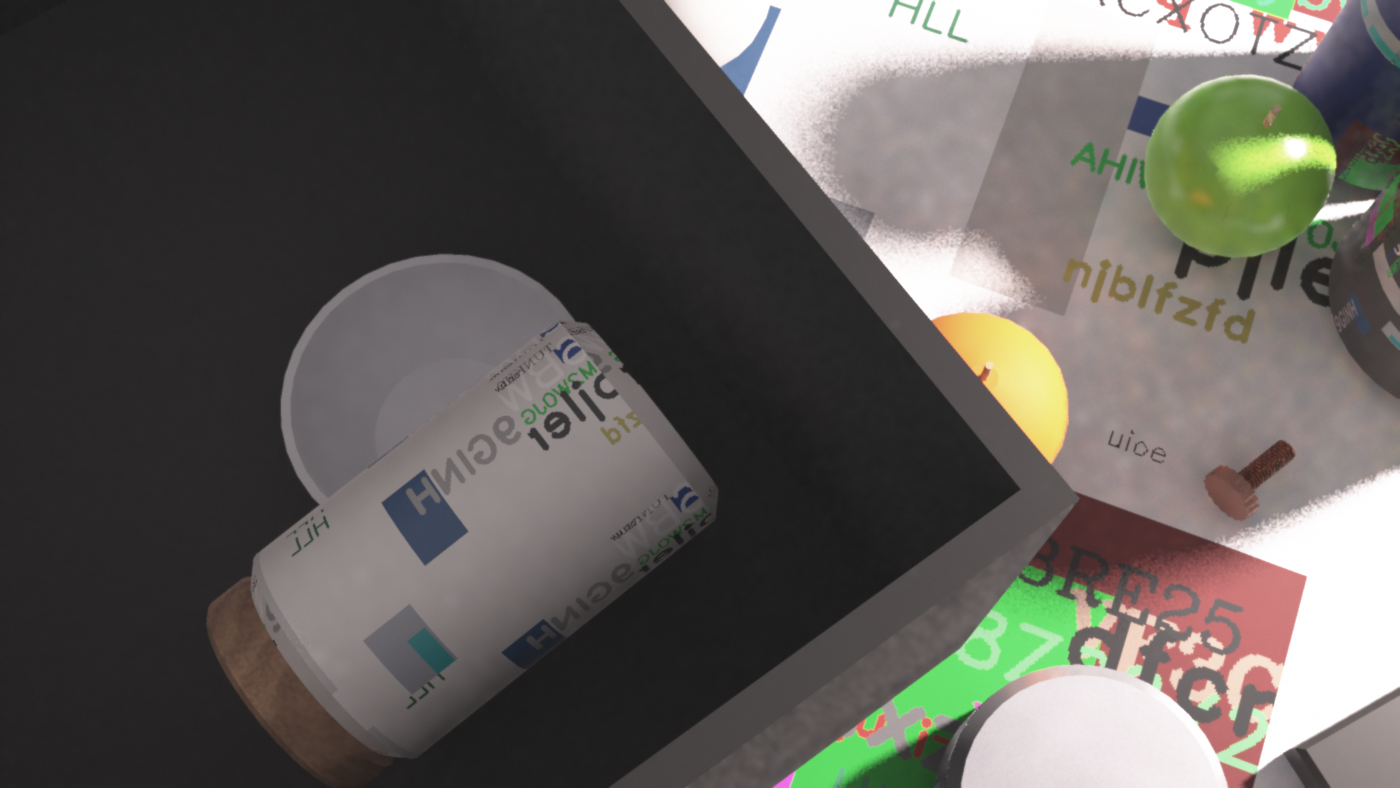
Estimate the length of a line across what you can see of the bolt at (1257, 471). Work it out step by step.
Real size ~ 3.1 cm
Endpoints: (1217, 504), (1290, 446)
Apparent size = sqrt((1290 - 1217)**2 + (504 - 446)**2) = 93 px
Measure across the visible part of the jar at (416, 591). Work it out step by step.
Real size ~ 13.2 cm
Endpoints: (256, 718), (655, 405)
Apparent size = sqrt((655 - 256)**2 + (718 - 405)**2) = 507 px
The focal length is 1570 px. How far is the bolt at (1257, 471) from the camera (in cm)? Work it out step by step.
Distance from the camera = focal length * real size / apparent size = 1570 * 3.1 / 93 = 52.3 cm
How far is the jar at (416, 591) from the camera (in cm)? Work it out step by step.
Distance from the camera = focal length * real size / apparent size = 1570 * 13.2 / 507 = 40.9 cm
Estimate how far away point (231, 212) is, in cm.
56.5
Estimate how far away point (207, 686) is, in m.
0.505
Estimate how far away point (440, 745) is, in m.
0.499
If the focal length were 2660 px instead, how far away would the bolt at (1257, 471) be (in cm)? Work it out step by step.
Distance from the camera = focal length * real size / apparent size = 2660 * 3.1 / 93 = 88.7 cm
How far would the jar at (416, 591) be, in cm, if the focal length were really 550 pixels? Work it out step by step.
Distance from the camera = focal length * real size / apparent size = 550 * 13.2 / 507 = 14.3 cm
